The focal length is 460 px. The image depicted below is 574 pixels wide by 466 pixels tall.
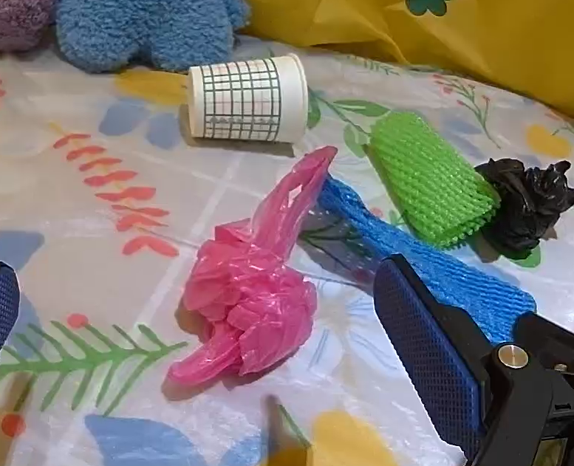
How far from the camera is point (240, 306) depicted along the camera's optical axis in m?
0.174

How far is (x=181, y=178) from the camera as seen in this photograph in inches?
10.93

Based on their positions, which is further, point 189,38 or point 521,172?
point 189,38

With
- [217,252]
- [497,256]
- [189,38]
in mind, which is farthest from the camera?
[189,38]

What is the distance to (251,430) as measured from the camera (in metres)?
0.173

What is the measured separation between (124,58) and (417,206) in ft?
0.870

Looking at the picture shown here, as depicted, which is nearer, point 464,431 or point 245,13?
point 464,431

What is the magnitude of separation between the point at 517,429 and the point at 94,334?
170 mm

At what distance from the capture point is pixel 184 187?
0.272m

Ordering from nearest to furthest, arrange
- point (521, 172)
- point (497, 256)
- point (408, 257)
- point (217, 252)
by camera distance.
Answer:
1. point (217, 252)
2. point (408, 257)
3. point (521, 172)
4. point (497, 256)

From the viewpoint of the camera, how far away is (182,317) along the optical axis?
0.204 m

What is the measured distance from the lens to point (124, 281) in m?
0.209

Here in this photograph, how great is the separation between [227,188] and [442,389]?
8.52 inches

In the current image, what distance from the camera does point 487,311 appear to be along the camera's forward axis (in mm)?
236

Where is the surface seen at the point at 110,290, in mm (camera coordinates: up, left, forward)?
(-30, 82, 202)

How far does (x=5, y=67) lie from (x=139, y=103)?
128mm

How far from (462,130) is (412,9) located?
17.6cm

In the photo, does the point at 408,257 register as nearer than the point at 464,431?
No

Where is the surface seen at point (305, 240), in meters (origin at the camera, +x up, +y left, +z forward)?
(-0.004, -0.011, 0.267)

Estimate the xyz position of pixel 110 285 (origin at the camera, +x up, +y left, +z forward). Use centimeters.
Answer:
(-2.7, 8.3, 20.4)

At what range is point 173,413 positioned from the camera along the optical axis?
0.169 m

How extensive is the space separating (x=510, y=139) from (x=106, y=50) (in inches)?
16.57

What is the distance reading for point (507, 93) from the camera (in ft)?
1.611
